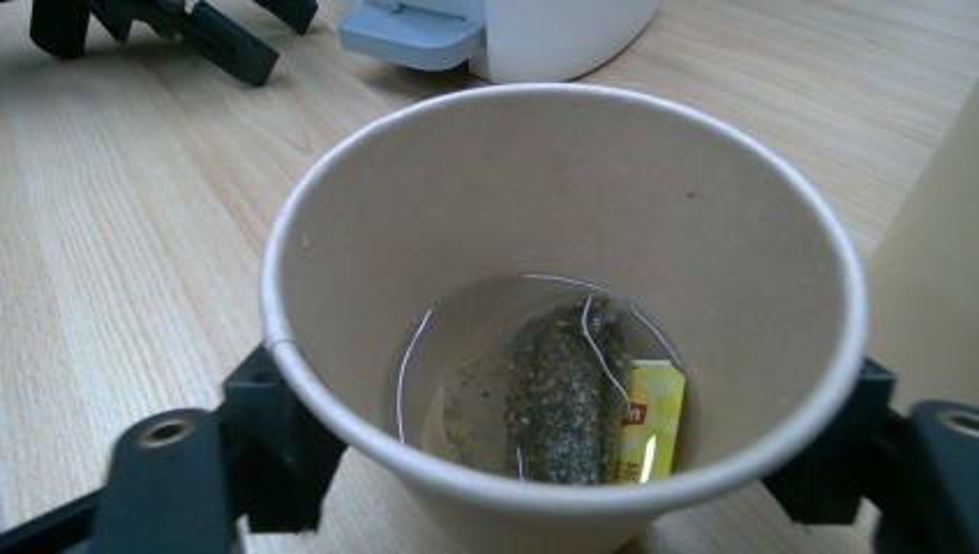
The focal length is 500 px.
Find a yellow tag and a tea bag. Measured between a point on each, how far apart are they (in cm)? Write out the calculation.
Yellow tag: pixel (649, 423), depth ≈ 9.5 cm
Tea bag: pixel (569, 352), depth ≈ 10.5 cm
Gap in the image plane ≈ 1.8 cm
Depth gap = 10.5 − 9.5 = 1.0 cm
Distance = √(gap in the image plane² + depth gap²) = √(1.8² + 1.0²) = 2.1 cm
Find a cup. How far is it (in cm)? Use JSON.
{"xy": [583, 181], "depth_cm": 10.0}
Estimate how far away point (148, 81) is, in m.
0.270
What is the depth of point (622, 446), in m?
0.094
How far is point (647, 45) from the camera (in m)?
0.283
